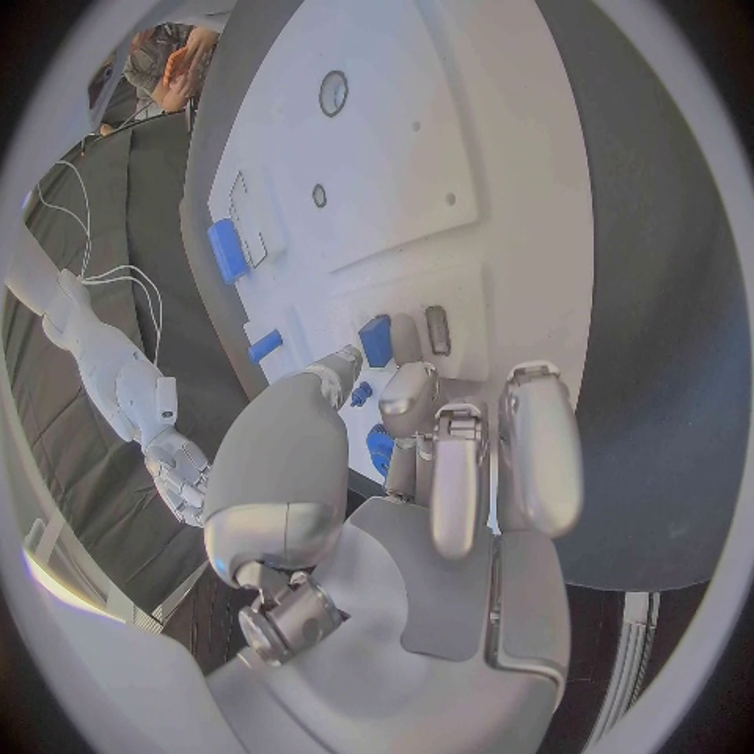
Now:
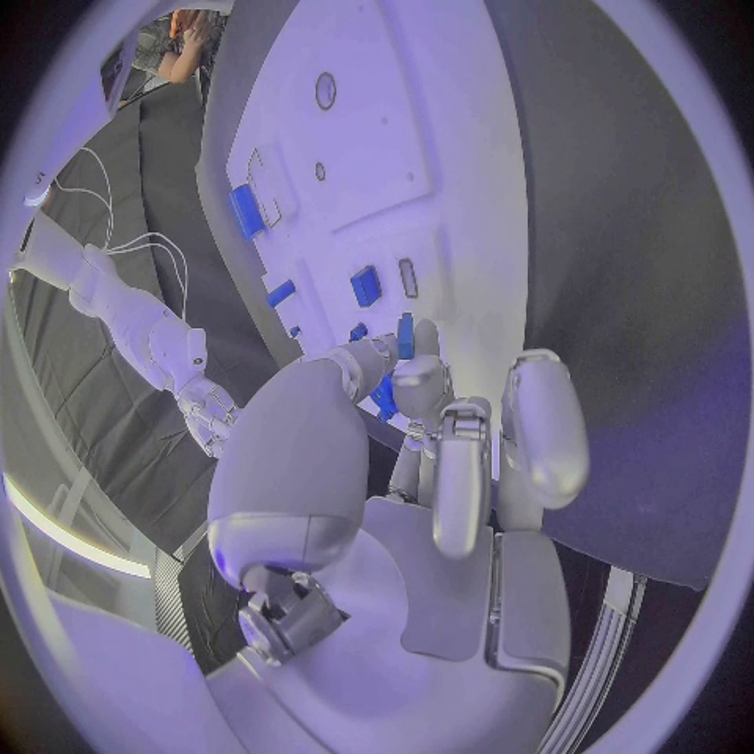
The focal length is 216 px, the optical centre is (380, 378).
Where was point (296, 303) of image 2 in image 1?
[283, 358]
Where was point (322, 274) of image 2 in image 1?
[316, 325]
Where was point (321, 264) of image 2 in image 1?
[315, 313]
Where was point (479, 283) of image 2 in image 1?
[531, 336]
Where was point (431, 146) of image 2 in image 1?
[478, 162]
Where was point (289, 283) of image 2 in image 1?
[276, 334]
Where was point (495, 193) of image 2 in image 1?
[558, 227]
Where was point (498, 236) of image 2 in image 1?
[559, 279]
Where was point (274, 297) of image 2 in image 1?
[257, 350]
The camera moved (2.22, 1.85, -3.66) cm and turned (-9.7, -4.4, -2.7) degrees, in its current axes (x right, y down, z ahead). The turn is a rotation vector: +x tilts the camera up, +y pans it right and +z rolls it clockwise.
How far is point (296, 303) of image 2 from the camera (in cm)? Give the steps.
Same point in image 1: (283, 358)
Lens distortion: too large to triangulate
Depth by eye ≈ 29.1 cm
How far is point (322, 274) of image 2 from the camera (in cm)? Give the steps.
Same point in image 1: (316, 325)
Lens distortion: too large to triangulate
Depth by eye ≈ 22.7 cm
